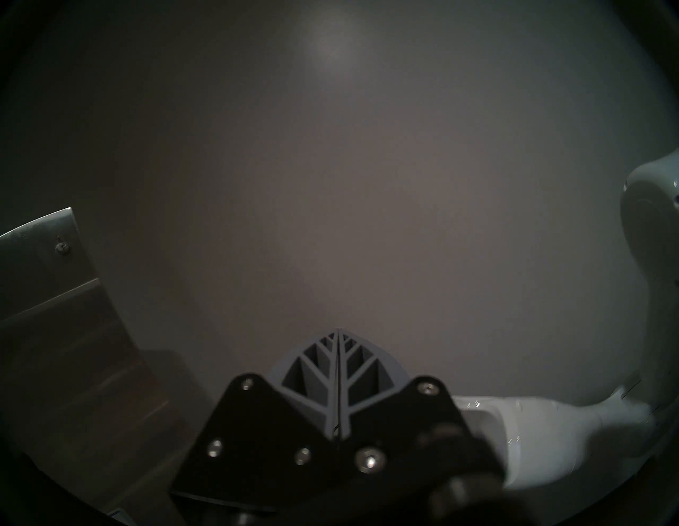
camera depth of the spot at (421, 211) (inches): 18.9
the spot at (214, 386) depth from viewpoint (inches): 22.1
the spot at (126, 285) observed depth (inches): 21.3
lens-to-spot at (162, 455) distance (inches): 14.5
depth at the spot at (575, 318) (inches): 16.5
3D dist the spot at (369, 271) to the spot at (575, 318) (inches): 16.2
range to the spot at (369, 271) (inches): 20.8
